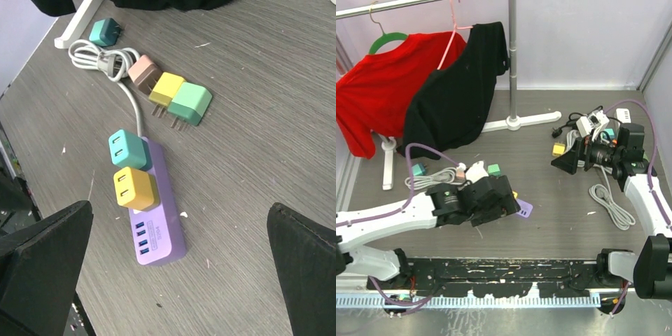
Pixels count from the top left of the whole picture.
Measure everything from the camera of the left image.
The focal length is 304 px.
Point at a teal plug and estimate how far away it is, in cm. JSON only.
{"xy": [128, 148], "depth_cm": 33.9}
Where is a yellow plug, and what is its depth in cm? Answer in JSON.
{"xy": [135, 187], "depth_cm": 31.9}
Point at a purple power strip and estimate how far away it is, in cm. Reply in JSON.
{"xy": [162, 227], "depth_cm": 33.8}
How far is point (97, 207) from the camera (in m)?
0.444
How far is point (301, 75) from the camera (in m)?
0.336
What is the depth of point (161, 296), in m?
0.348
